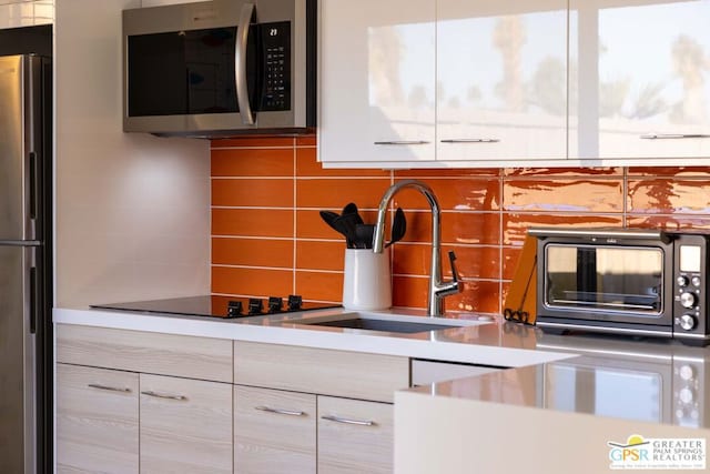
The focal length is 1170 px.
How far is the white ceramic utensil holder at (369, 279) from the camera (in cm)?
363.7
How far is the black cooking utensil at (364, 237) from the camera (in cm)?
366.8
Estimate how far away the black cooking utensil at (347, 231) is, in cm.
370.7
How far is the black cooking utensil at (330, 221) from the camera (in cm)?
376.0
